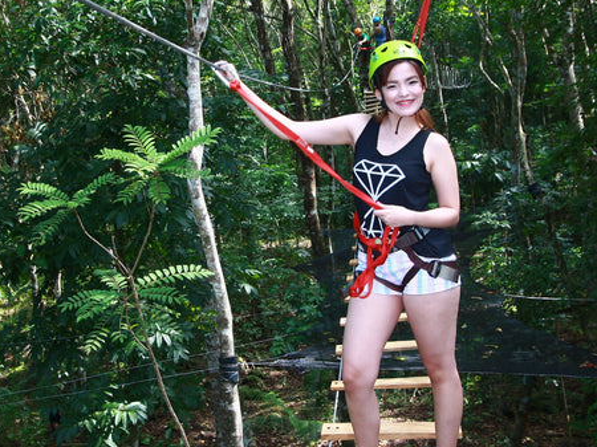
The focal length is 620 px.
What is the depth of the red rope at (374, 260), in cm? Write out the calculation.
Edges: (356, 214), (350, 297)
True size ≈ 27.2 cm
Size in the image = √((356 - 350)² + (297 - 214)²) = 83 px
Depth = focal length · true size / size in the image = 620 · 27.2 / 83 = 203.2 cm
